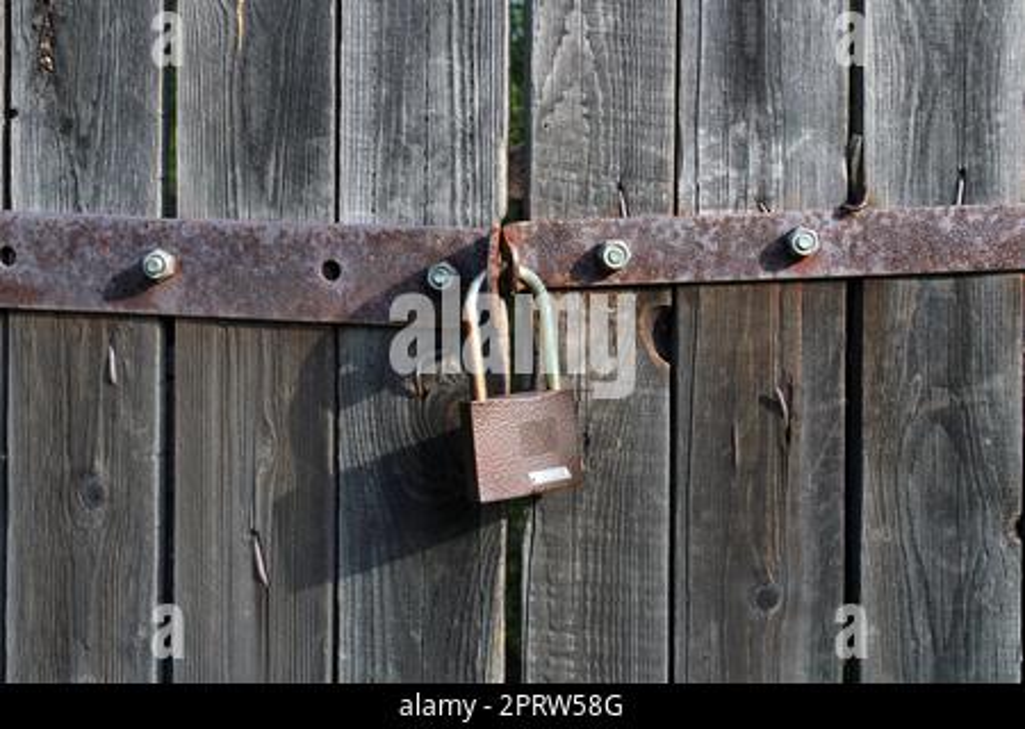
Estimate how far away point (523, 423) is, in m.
1.416
